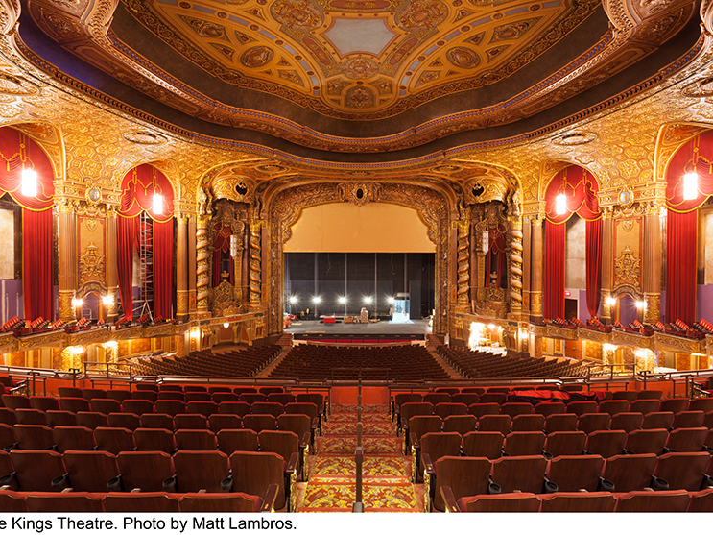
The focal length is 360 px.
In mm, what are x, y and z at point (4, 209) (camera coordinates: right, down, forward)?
(-11216, -1830, 11586)

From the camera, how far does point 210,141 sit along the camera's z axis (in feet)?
41.7

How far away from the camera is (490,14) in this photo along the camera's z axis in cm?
894

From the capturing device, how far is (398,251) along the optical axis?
2048cm

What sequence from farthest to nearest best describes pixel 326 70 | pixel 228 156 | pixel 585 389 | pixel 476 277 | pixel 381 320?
1. pixel 381 320
2. pixel 476 277
3. pixel 228 156
4. pixel 326 70
5. pixel 585 389

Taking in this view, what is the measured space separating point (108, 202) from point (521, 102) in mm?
14676

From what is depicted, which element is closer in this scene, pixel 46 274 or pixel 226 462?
pixel 226 462

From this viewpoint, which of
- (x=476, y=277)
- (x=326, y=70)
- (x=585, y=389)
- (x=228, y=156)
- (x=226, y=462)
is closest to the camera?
(x=226, y=462)

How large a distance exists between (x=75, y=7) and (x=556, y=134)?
41.1 ft

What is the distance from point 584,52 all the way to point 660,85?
186 cm

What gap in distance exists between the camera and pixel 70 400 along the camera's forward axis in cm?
536

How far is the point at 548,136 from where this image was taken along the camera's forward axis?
37.9ft

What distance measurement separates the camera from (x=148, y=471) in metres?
3.14

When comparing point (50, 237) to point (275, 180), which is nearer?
point (50, 237)

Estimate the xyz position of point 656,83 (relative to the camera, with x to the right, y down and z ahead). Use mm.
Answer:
(6908, -4233, 8217)

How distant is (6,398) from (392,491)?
5843 millimetres

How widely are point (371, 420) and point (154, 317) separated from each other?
1258 cm

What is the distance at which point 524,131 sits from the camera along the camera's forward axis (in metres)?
12.1

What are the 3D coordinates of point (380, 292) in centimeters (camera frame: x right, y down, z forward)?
(178, 185, 2658)

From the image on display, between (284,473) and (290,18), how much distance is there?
10353mm

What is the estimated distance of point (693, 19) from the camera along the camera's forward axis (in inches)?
292

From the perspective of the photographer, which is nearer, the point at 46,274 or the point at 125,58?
the point at 125,58

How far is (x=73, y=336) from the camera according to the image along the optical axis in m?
11.7
